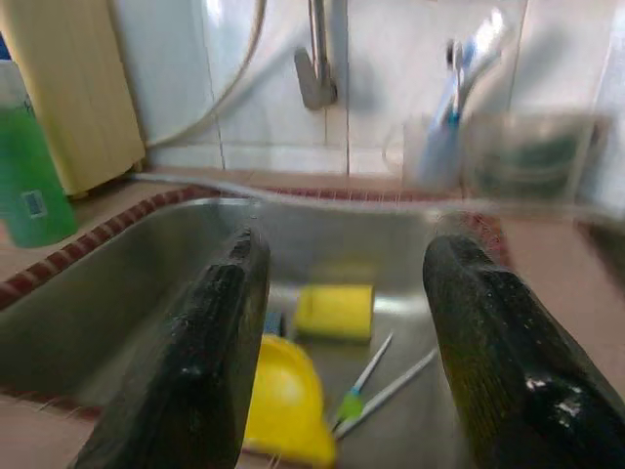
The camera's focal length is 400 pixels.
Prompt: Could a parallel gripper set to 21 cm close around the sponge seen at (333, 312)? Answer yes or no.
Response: yes

